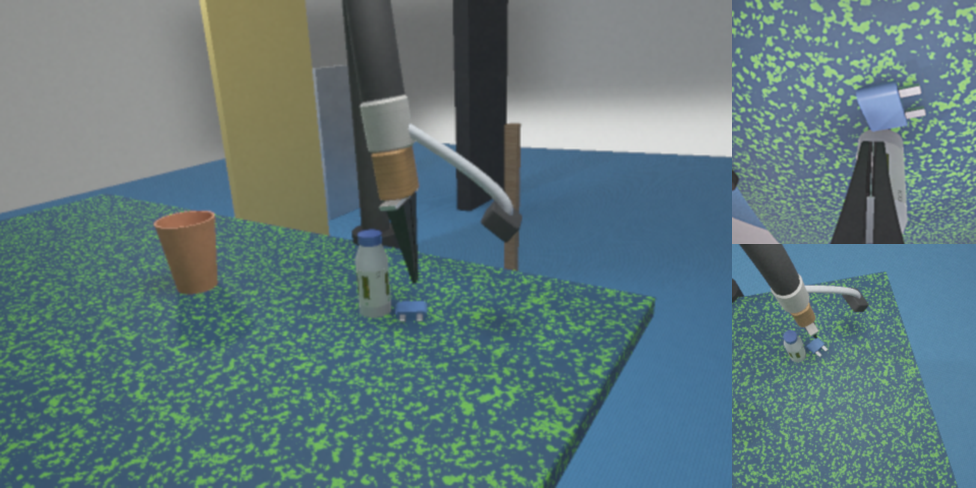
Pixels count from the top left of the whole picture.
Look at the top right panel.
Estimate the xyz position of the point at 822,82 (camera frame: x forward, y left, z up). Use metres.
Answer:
(0.158, 0.024, 0.029)

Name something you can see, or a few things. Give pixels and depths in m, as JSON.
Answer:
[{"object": "plug", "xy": [887, 104], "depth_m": 0.147}]

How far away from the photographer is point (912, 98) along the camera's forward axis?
6.17 inches

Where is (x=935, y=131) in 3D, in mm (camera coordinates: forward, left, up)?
(180, -73, -9)

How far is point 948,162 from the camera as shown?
8.40 inches

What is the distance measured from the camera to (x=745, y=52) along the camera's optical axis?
0.146 meters

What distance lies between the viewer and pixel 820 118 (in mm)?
185

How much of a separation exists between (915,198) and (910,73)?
211 mm

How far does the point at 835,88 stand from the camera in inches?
6.29

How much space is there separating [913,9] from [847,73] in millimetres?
64

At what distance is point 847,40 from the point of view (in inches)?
5.11

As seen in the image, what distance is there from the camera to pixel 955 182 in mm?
247

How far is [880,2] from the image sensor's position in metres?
0.109
